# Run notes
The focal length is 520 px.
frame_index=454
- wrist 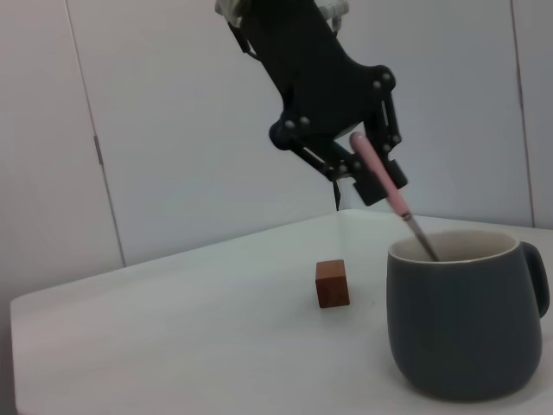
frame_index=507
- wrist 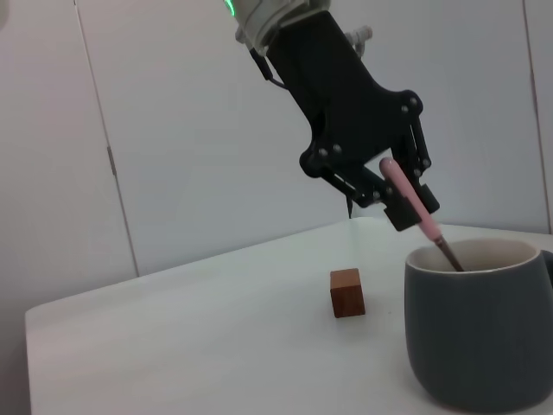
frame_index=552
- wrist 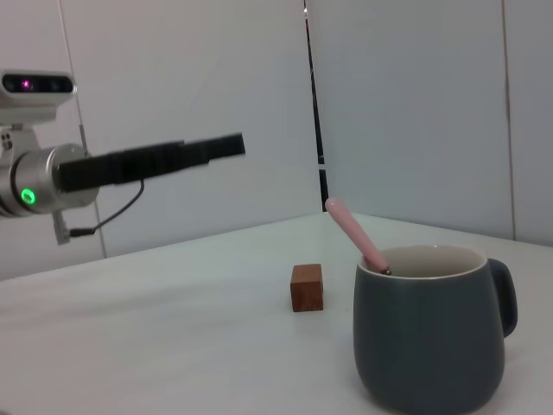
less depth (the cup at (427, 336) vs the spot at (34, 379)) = cup at (427, 336)
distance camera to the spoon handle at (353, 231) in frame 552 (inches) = 13.8
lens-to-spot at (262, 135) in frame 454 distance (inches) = 35.9
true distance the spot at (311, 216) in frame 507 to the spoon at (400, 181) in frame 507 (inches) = 23.2
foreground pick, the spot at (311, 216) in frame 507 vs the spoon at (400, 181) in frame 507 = spoon at (400, 181) in frame 507
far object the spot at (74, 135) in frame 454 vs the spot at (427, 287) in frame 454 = spot at (74, 135) in frame 454
